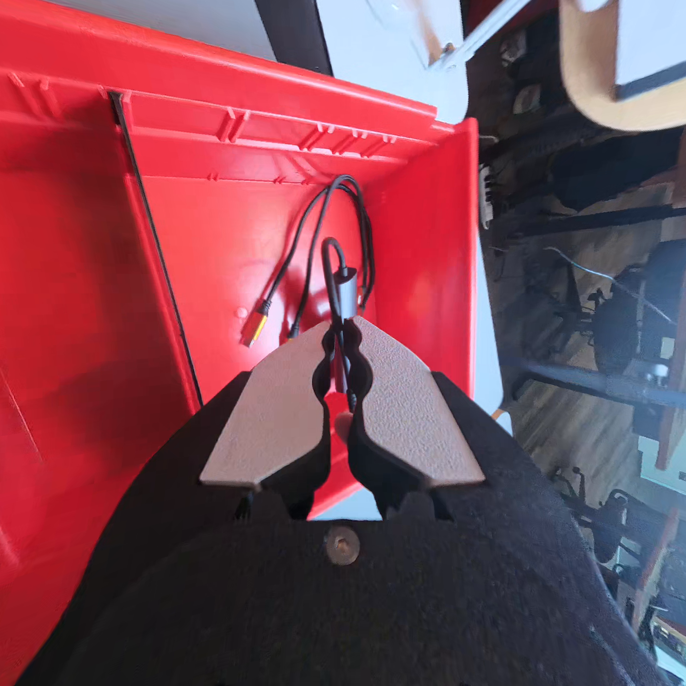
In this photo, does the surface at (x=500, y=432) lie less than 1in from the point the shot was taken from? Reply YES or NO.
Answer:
NO.
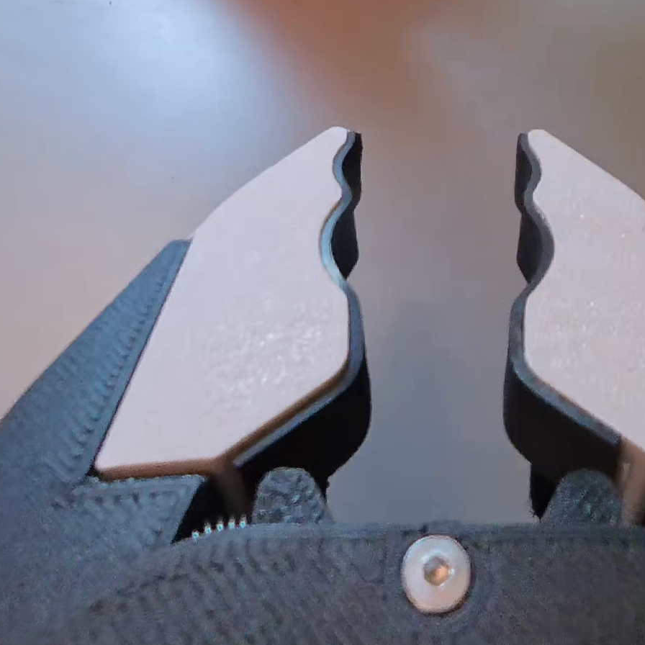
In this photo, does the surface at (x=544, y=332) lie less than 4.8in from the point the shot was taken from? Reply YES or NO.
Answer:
YES.
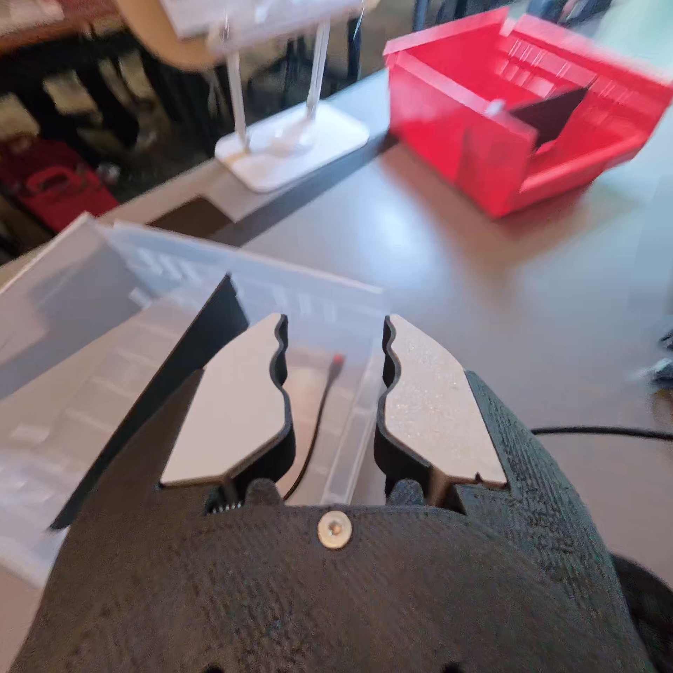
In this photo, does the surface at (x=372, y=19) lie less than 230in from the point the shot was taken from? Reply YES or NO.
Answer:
YES.
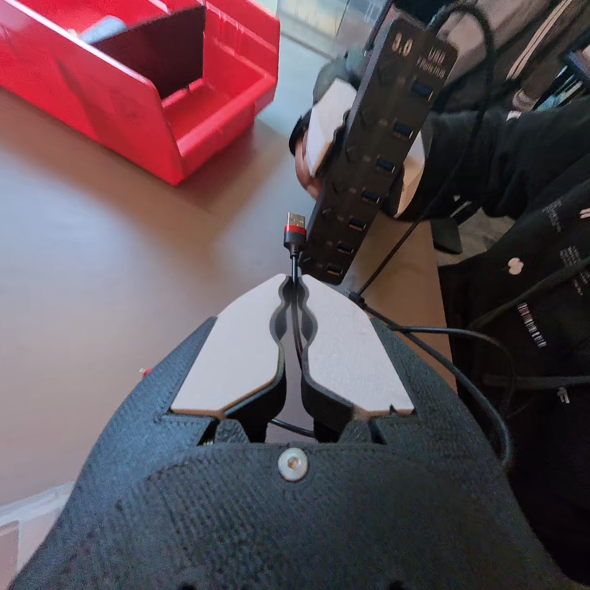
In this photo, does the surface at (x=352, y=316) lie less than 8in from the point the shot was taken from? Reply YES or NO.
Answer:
YES.
